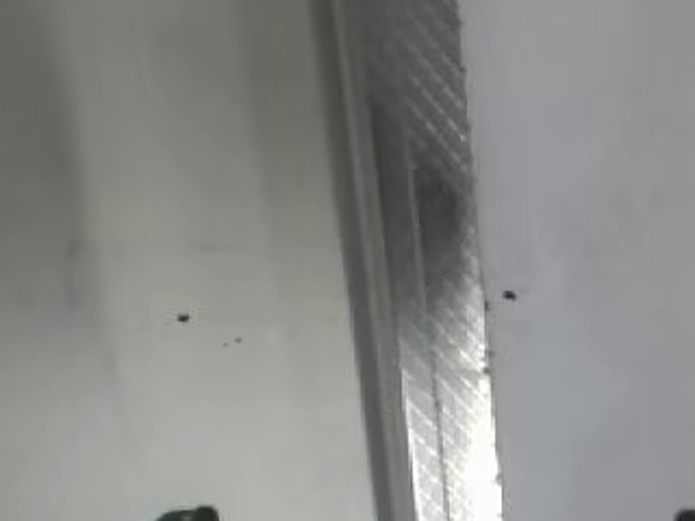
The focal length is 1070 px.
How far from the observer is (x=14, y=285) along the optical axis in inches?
6.75

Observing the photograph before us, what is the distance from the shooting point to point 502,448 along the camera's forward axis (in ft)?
0.632

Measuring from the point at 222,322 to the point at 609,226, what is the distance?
0.071 metres

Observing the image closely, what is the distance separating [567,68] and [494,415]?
6.3cm

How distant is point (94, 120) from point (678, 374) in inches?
4.51

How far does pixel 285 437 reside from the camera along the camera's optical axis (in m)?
0.186

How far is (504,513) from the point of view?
0.640 ft

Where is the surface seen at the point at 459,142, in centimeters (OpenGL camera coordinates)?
(1.9, 2.0, -18.1)

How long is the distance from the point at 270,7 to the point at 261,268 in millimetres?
42

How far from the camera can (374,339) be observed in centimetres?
18.7

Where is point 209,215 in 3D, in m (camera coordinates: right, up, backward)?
(-0.022, 0.007, -0.177)

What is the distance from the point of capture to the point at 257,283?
0.181 metres

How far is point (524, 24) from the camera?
0.180 m

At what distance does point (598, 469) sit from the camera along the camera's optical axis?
0.199 meters

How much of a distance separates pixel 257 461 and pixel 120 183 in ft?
0.174

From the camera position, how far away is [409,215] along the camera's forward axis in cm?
18.1

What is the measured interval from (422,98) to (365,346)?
0.044 meters

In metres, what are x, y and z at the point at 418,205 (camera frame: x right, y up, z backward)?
(0.012, 0.009, -0.181)
